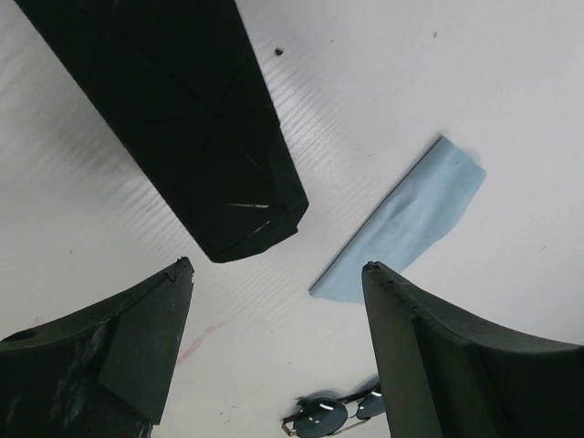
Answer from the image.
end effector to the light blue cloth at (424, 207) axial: 0.08m
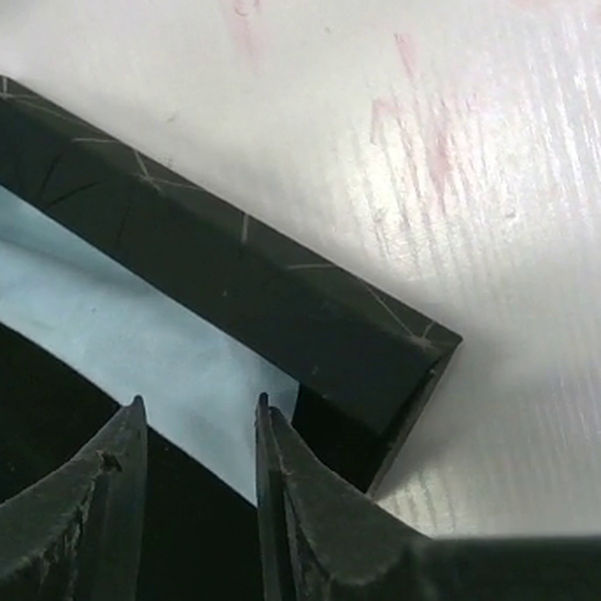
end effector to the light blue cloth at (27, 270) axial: 0.06m
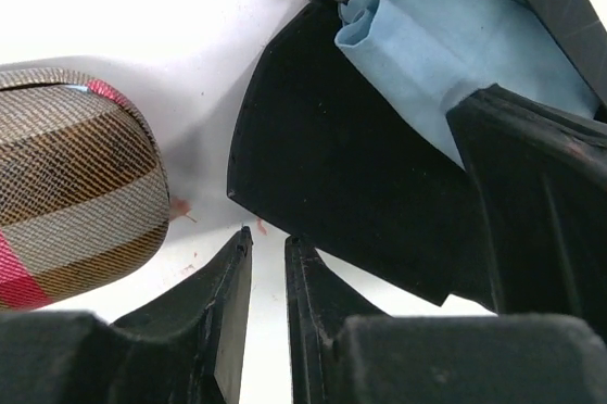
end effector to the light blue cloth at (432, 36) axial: 0.03m
